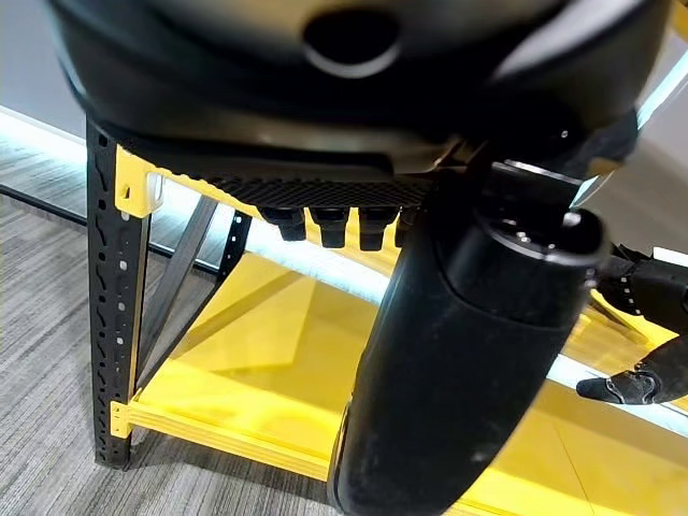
Which is at less depth: the spot at x=61, y=52 or the spot at x=237, y=395? the spot at x=61, y=52
What's the camera's distance to the spot at x=181, y=247? No need to be exact. 540 millimeters
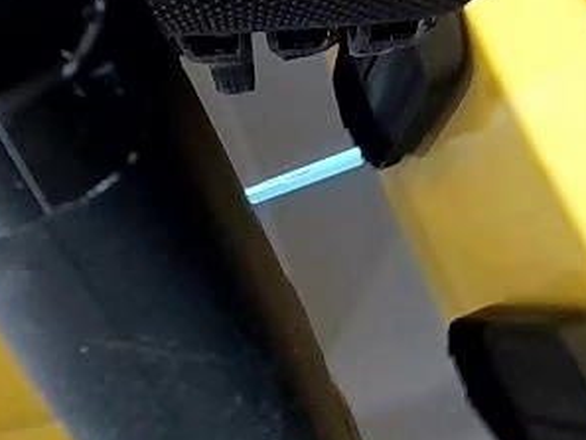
What's the camera's distance to the spot at x=306, y=425? No need to be exact. 75 millimeters
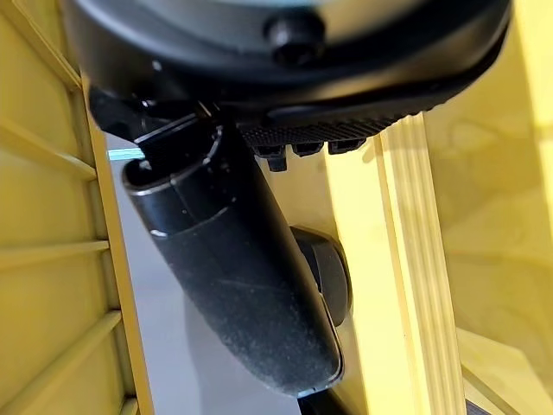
What's the camera's distance to the spot at x=241, y=328? No need to be exact. 70 millimeters
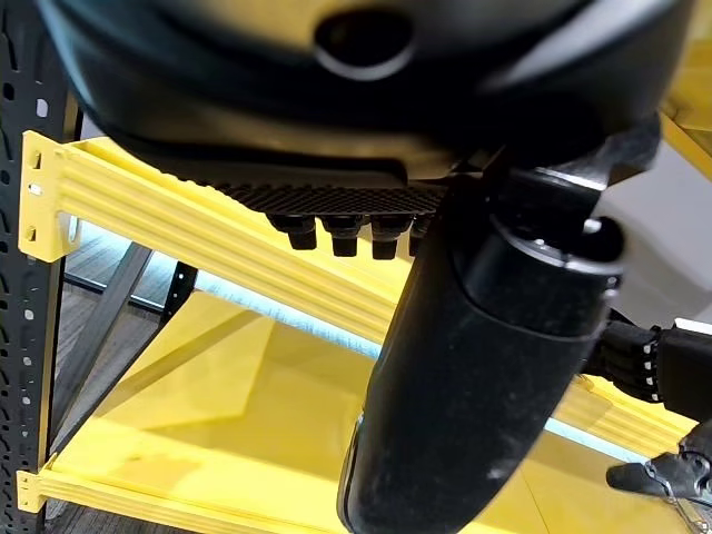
What's the camera's distance to the spot at x=308, y=511? No need to be exact. 470 millimeters
